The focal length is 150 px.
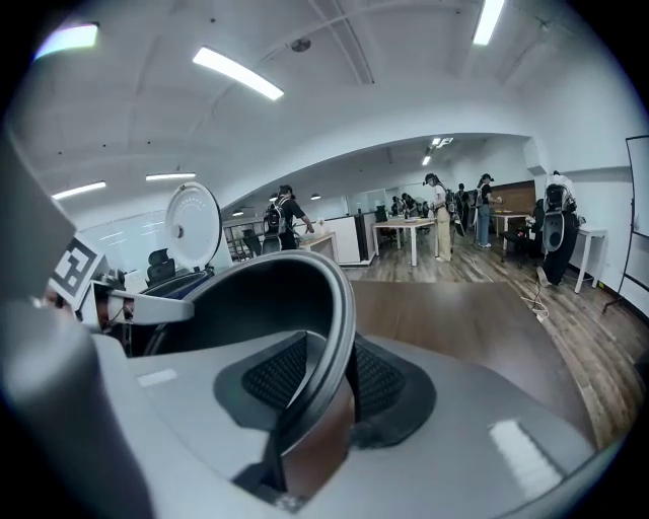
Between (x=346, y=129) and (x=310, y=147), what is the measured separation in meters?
0.77

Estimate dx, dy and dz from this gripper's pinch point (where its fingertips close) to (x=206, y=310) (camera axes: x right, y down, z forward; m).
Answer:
(-0.144, 0.014, 0.050)

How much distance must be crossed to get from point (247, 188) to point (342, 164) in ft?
10.79

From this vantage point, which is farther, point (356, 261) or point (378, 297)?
point (356, 261)

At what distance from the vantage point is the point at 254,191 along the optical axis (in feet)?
11.80

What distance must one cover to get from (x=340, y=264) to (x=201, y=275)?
2.82 meters

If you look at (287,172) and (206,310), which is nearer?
(206,310)

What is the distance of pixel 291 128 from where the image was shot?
2.60m

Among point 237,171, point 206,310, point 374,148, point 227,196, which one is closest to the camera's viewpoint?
point 206,310

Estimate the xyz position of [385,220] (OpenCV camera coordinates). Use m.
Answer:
(1.562, -0.989, 3.909)

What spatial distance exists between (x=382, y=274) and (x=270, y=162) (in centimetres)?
339.1

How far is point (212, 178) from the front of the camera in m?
4.09

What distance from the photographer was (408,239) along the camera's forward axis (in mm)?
4151

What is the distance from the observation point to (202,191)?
1.133 ft

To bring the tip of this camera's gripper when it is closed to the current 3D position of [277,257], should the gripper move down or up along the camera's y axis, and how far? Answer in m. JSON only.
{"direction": "up", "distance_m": 0.052}

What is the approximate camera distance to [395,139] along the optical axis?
1.99 m

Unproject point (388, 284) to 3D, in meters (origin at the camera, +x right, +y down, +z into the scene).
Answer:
(0.231, 0.102, 0.552)

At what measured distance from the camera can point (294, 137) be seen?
265.8cm

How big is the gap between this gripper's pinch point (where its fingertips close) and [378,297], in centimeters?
42.1

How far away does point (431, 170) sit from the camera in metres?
3.91

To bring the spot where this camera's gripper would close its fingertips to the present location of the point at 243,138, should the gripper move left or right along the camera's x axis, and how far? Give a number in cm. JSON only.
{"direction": "left", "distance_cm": 216.9}

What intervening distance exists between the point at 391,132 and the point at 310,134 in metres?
1.52

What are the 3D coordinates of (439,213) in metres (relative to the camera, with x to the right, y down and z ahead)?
(1.826, -0.717, 2.128)

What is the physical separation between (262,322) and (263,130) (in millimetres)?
4285

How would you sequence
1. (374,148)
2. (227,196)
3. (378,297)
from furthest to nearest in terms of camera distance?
(227,196), (374,148), (378,297)

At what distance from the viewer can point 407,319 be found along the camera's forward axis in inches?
13.78

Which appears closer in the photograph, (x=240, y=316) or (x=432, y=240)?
(x=240, y=316)
